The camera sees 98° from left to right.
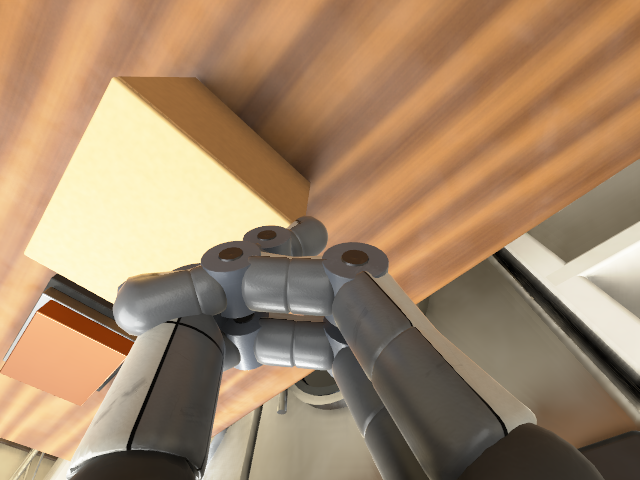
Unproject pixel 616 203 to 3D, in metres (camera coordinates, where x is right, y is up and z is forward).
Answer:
(0.849, 0.105, 0.805)

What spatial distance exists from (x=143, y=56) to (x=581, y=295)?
0.595 m

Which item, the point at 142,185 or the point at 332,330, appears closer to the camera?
the point at 332,330

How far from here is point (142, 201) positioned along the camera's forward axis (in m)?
0.175

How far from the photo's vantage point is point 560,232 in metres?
0.855

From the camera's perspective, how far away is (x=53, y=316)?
0.310 m

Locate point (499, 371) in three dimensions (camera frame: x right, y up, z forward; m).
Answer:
(0.265, -0.194, 0.415)

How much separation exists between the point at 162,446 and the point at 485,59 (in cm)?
29.3

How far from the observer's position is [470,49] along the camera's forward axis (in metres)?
0.218

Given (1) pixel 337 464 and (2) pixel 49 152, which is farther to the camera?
(1) pixel 337 464

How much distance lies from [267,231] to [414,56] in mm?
203

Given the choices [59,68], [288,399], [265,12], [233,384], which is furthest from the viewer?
[288,399]

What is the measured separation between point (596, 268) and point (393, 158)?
393mm

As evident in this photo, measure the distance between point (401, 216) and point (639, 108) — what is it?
8.29 inches

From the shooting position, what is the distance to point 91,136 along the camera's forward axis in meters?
0.156

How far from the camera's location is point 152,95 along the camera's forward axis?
6.20 inches

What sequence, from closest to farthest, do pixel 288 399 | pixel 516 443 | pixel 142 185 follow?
pixel 516 443, pixel 142 185, pixel 288 399

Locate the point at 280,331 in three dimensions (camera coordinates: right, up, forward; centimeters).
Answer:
(-1.2, -2.7, 8.4)

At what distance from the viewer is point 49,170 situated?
273 mm

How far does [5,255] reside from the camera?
0.324 m

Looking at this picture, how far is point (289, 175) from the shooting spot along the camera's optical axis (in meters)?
0.241

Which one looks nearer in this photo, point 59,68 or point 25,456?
point 59,68

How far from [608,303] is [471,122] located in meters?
0.344
